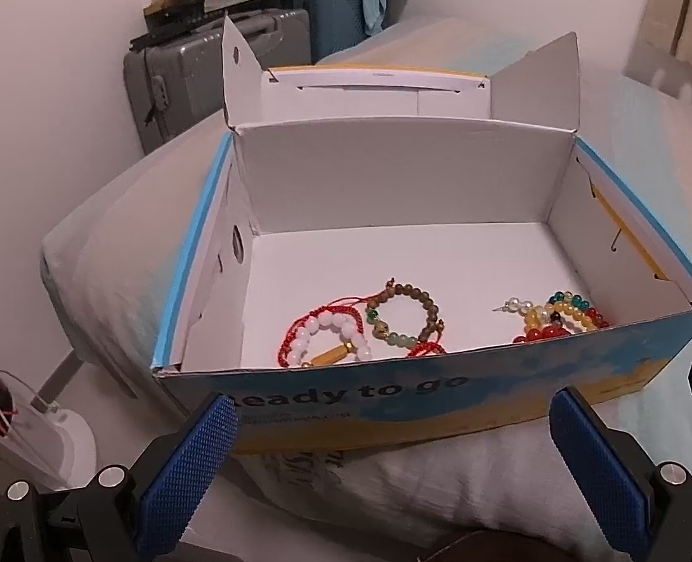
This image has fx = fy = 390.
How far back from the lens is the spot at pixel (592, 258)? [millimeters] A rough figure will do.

around 325 mm

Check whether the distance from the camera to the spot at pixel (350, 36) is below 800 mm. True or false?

false

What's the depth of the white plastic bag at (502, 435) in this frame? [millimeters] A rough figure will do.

not in view

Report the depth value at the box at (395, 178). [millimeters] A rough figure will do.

around 361 mm

